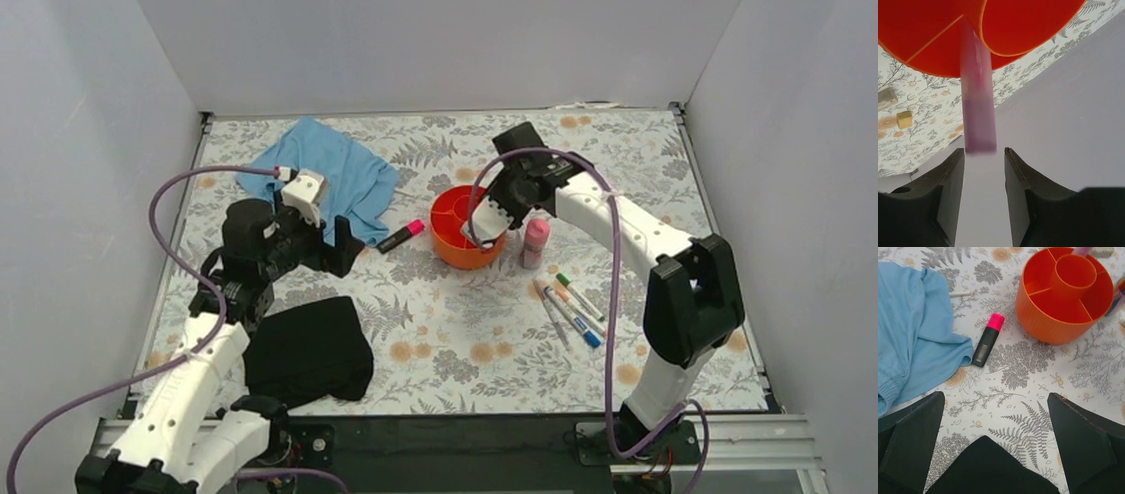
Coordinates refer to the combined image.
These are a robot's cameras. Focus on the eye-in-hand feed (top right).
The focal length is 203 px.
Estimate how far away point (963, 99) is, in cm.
14.6
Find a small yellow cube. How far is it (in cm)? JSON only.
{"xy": [904, 119], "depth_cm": 32.4}
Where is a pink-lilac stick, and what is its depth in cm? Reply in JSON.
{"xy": [979, 102], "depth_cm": 13.9}
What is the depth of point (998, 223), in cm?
52.0
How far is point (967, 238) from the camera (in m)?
0.561
